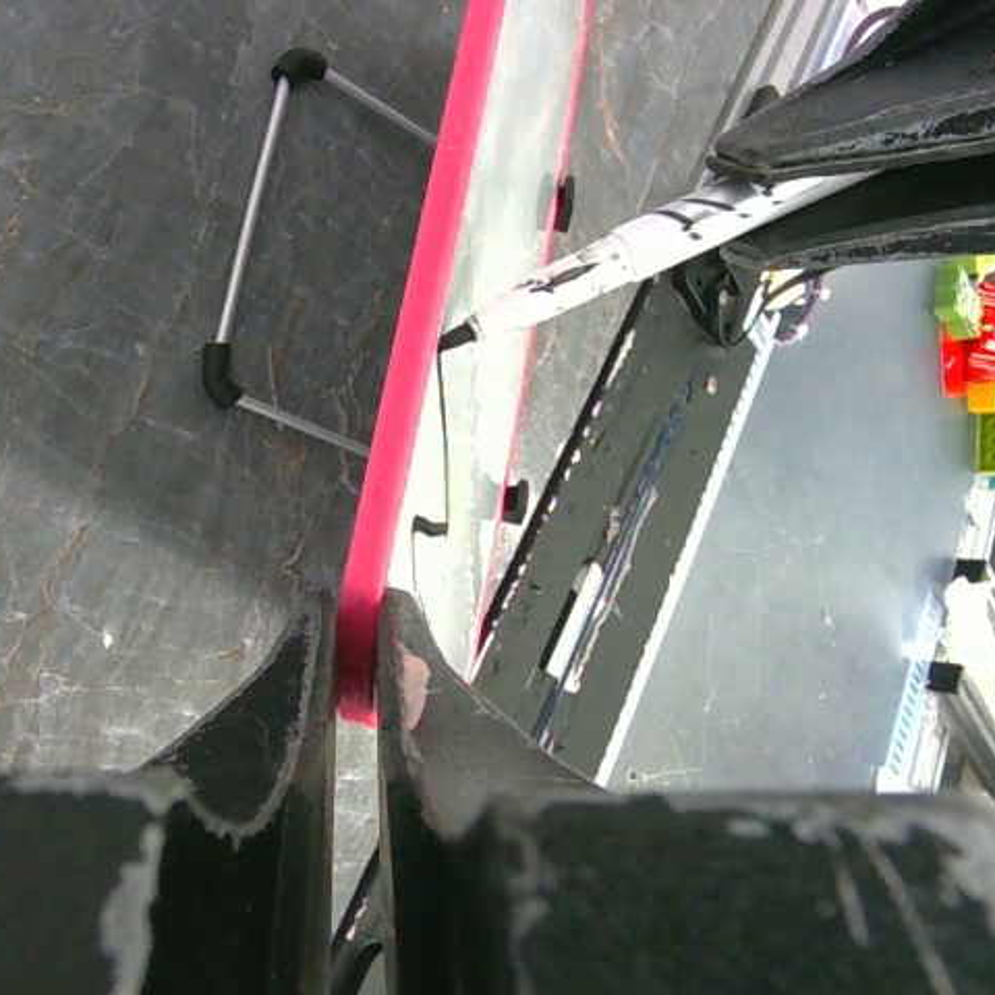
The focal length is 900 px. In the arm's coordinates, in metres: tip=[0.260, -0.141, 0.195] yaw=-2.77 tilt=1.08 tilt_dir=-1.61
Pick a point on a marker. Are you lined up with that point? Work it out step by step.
Marker: pixel (730, 208)
Where the gripper would land if lowered straight down: (21, 584)
Gap right in the picture ≈ 0.048 m
Gap up in the picture ≈ 0.067 m
Picture right, in the arm's axes = (cos(yaw), sin(yaw)) = (cos(-2.77), sin(-2.77)) = (-0.932, -0.363)
Picture up, in the arm's axes = (-sin(yaw), cos(yaw)) = (0.363, -0.932)
Move = gap right * picture right + gap up * picture up = 0.048 * (-0.932, -0.363) + 0.067 * (0.363, -0.932) = (-0.020, -0.080) m
New position = tip + move = (0.260, -0.141) + (-0.020, -0.080) = (0.240, -0.221) m
Length of the move = sqrt((-0.020)^2 + (-0.080)^2) = 0.082 m
Lined up (within 0.02 m)? 0.082 >= 0.02, so no
